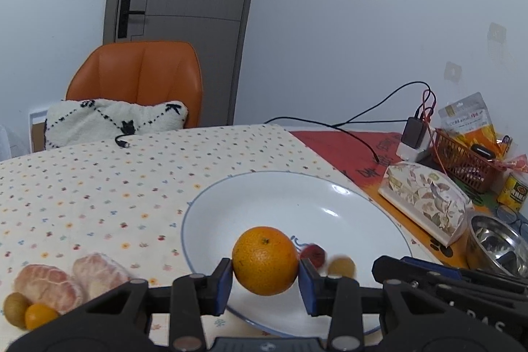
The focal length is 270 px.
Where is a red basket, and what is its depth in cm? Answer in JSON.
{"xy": [462, 163], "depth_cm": 52.2}
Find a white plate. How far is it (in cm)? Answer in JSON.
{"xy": [313, 209], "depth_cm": 29.5}
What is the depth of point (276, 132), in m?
0.52
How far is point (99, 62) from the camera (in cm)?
67.1
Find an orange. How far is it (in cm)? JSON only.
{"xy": [264, 255], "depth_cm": 13.4}
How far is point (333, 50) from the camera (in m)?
0.96
